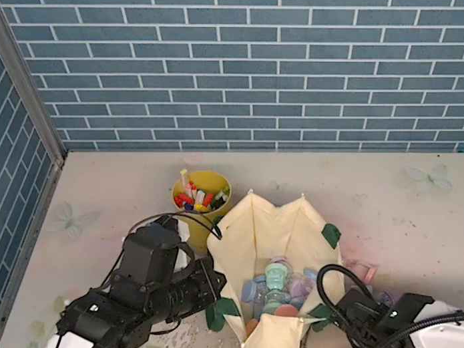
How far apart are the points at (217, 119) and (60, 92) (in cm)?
36.4
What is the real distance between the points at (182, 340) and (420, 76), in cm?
75.8
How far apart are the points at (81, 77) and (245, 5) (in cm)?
41.3
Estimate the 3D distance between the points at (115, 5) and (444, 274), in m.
0.858
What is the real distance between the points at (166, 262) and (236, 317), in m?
0.186
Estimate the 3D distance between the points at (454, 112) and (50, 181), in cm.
100.8
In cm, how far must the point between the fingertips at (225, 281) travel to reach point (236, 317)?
6.8
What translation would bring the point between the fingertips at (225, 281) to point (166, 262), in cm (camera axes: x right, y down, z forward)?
-5.4, -5.6, -18.4
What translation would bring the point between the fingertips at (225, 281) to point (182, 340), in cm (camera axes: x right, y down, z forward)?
-9.5, 13.6, 13.8
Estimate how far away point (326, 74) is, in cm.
109.1
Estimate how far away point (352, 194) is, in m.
1.148
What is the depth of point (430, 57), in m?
1.066
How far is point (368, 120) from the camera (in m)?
1.203
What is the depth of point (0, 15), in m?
0.966
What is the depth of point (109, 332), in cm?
52.7
